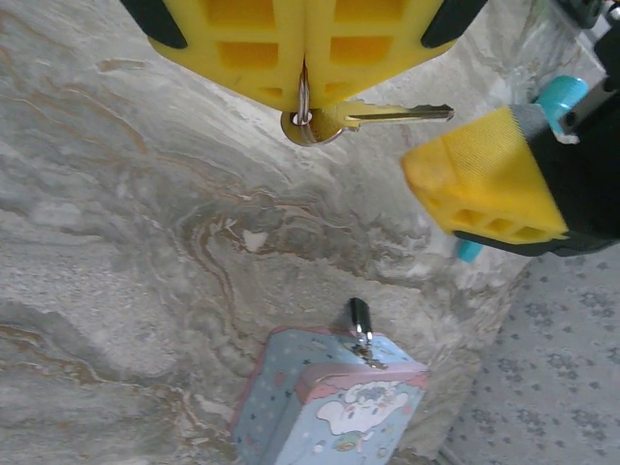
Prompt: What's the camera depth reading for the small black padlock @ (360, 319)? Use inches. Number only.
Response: 15.0

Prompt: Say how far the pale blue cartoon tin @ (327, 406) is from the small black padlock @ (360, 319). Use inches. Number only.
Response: 3.8

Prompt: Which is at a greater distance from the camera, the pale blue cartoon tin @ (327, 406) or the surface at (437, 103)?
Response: surface at (437, 103)

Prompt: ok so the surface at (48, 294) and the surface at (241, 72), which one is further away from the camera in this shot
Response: surface at (48, 294)

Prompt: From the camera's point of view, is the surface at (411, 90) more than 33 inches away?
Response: No.

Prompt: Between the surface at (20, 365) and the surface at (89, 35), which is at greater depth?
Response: surface at (20, 365)

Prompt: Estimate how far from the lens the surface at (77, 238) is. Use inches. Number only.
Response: 9.0

